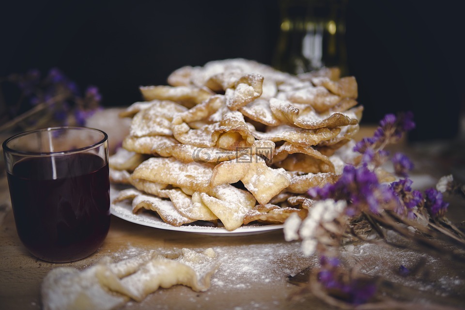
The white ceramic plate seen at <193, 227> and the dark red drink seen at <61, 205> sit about 3.8 inches from each other.
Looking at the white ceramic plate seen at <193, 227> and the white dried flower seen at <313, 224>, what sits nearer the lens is the white dried flower.
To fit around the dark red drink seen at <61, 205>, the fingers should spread 2.7 inches.
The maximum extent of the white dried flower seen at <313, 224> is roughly 1.6 inches.
